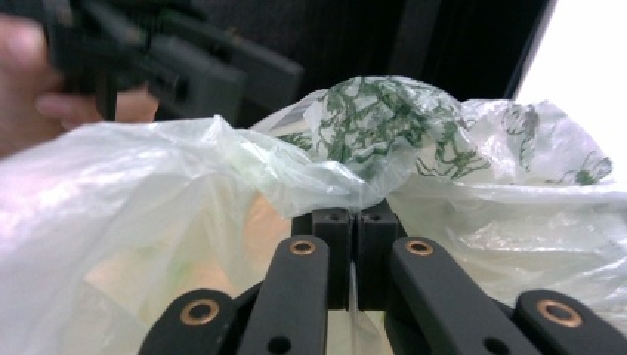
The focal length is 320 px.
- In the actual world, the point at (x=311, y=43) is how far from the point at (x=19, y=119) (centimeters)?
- The actual distance between the point at (x=311, y=43) and the point at (x=19, y=119) is close to 120.7 cm.
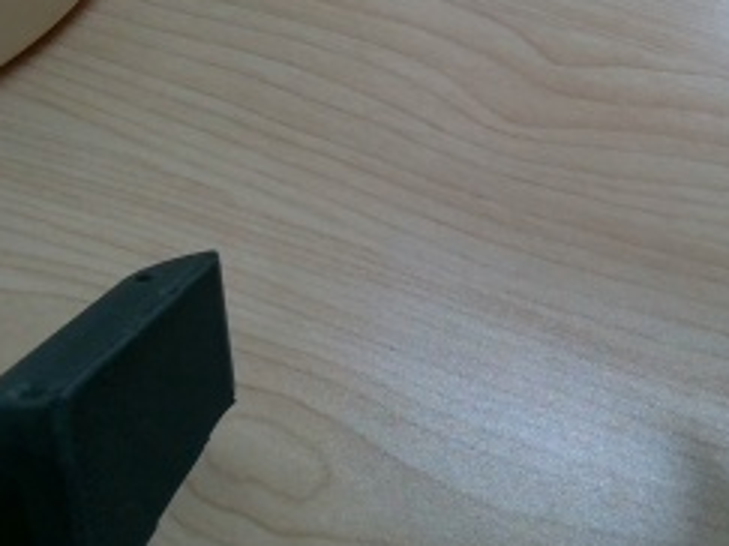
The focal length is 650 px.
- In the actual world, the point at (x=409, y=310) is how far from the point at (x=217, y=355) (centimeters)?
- The actual distance between the point at (x=409, y=310) and the point at (x=217, y=355) is close to 5.6 cm.
